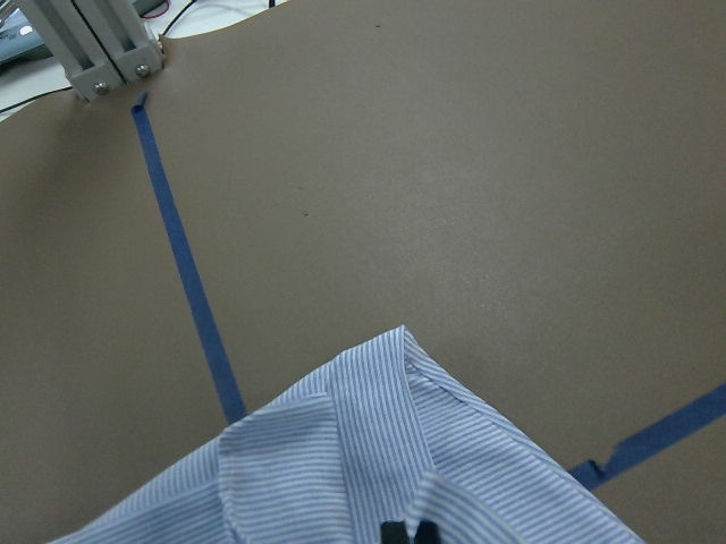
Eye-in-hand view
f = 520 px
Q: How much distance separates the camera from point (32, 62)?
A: About 63.5 cm from the camera.
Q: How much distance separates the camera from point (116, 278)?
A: About 30.0 cm from the camera.
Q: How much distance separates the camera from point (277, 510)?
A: About 20.3 cm from the camera.
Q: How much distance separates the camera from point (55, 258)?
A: About 31.5 cm from the camera.
